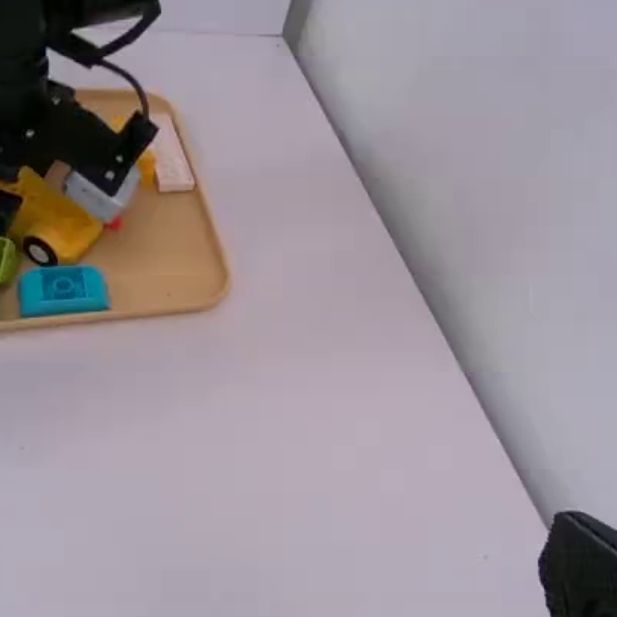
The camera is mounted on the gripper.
**From the fingertips, how far forward (along the gripper axis) is the wooden tray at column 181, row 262?
A: 401 mm B: 630 mm**
A

**Is the black wheel positioned less than 200 mm from the arm's fingertips?
A: Yes B: No**
B

**How far laterally do the gripper fingers have to travel to be aligned with the wooden tray?
A: 68 mm right B: 68 mm left**
B

